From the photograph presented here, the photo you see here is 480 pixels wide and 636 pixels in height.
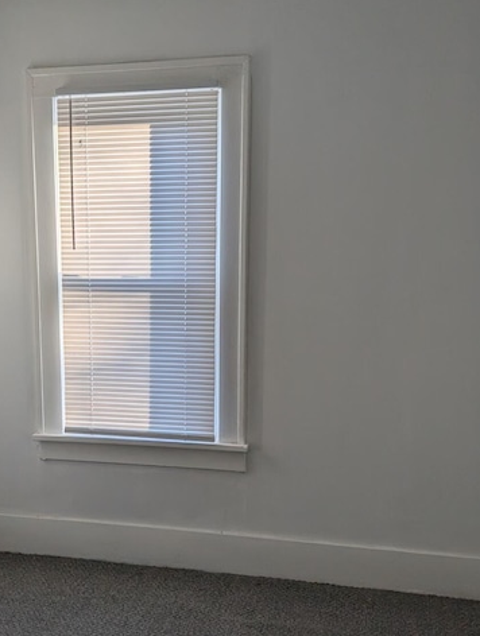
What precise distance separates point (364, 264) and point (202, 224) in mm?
696

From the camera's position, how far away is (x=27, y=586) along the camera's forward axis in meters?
3.20

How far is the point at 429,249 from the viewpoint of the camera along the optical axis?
10.2ft

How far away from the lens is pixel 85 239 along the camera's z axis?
3.33 m

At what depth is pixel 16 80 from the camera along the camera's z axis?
10.9ft

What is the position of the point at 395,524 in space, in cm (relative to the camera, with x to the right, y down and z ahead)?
(66, 89, 325)

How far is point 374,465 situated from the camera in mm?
3237

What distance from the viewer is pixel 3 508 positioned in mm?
3563

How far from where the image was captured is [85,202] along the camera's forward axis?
3.31m

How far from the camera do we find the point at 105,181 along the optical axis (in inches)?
129

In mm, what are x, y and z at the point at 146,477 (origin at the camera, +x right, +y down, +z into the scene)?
(-431, 734, 3419)

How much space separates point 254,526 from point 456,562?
862mm

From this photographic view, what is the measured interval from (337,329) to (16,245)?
1.48m

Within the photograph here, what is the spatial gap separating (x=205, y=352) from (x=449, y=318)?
1.02m

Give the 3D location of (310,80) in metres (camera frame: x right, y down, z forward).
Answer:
(0.28, -0.96, 3.12)

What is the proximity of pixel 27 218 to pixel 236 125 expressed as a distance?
1020 mm

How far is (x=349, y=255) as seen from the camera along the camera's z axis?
10.4 ft

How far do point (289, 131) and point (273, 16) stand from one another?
18.0 inches
